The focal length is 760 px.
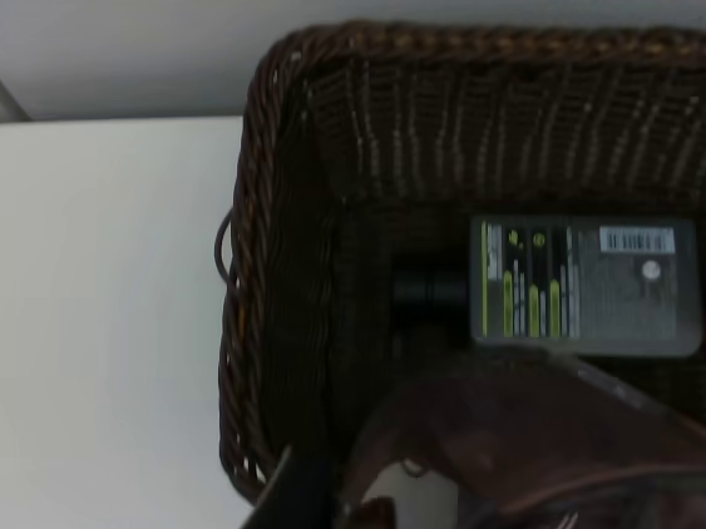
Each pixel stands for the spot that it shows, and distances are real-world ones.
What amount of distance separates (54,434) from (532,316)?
0.751 ft

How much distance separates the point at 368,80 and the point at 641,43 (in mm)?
111

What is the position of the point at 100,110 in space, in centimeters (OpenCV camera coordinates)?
(-14.6, -8.9, 44.3)

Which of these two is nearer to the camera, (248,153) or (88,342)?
(248,153)

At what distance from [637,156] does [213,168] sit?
8.26 inches

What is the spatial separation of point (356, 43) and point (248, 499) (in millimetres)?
184

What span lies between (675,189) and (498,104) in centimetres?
10.5

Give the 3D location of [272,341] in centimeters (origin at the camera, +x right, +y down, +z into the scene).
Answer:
(-3.1, 3.0, 29.2)

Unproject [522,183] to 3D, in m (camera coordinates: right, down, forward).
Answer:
(0.082, -0.039, 0.373)

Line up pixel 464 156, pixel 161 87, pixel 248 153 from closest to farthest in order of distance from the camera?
pixel 248 153
pixel 464 156
pixel 161 87

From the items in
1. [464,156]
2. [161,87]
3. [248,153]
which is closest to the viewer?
[248,153]

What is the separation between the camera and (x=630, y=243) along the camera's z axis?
13.28 inches

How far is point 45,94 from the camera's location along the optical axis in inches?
16.85

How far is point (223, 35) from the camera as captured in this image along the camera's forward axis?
38.8cm

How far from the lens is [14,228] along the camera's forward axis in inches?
15.38

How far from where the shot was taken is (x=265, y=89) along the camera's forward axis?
1.015 feet

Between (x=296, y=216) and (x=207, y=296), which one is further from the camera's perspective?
(x=207, y=296)

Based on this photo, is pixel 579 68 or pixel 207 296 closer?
pixel 579 68

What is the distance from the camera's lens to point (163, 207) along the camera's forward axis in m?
0.395

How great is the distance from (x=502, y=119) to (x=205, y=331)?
17.4cm

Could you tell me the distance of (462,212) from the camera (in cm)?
37.9

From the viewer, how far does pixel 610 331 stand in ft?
1.075

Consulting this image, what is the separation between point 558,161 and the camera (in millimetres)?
363
